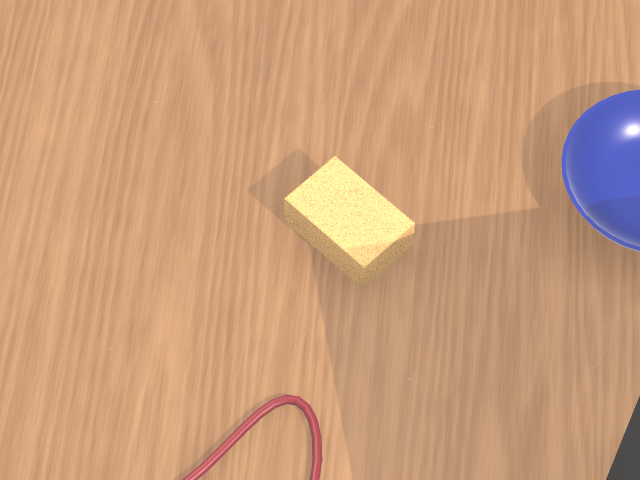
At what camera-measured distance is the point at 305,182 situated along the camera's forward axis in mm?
1137

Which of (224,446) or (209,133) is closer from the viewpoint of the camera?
(224,446)

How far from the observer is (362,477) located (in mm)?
1067

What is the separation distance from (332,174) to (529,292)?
0.491 ft

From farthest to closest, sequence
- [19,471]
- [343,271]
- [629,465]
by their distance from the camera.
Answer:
[343,271]
[19,471]
[629,465]

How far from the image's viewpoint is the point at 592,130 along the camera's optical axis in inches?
46.15

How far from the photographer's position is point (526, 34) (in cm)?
123.6

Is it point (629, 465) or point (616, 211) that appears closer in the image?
point (629, 465)

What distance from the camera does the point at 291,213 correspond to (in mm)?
1139

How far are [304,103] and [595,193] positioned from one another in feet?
0.685

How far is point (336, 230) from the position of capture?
111.9 cm

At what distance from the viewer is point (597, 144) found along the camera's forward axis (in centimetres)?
117.6

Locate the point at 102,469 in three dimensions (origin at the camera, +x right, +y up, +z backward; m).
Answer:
(-0.133, -0.141, -1.068)

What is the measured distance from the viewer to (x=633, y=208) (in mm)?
1160

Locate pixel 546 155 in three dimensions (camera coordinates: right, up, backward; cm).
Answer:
(15.4, 5.7, -118.5)

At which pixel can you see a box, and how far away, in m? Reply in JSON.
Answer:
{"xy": [349, 222], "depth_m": 1.122}

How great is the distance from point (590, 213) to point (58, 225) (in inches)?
13.82

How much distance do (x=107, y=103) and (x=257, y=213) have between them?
0.449 feet
